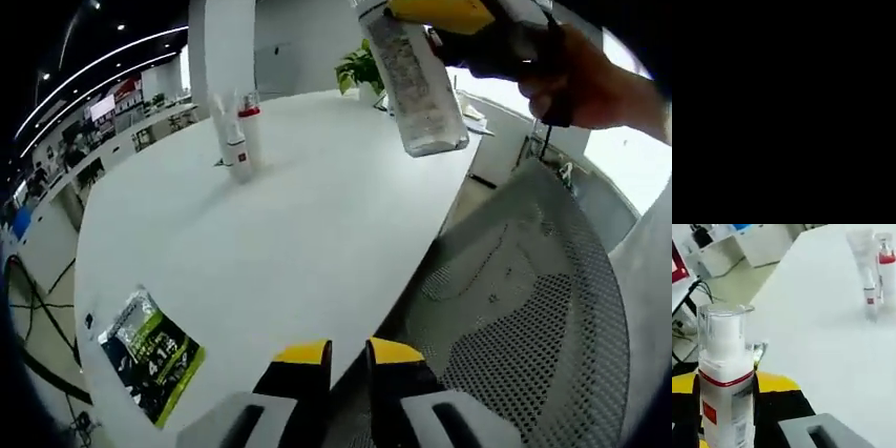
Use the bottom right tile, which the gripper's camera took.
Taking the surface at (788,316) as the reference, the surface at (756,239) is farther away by 2.09 m.
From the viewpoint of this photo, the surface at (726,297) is 2.71 m away.
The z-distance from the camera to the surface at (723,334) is 0.09 m.
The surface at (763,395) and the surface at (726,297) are 2.83 m apart.
